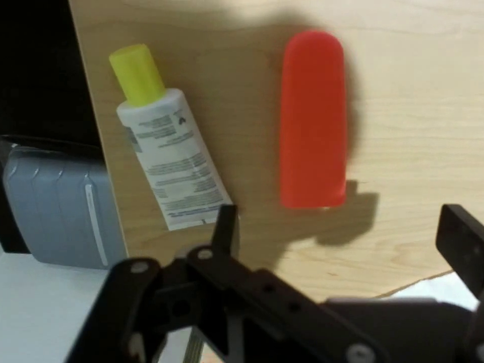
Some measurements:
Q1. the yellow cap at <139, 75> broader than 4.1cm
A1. No

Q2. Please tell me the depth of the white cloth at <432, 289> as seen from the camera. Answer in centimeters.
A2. 29.1cm

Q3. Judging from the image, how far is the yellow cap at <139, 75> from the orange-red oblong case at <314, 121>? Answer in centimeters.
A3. 9.8cm

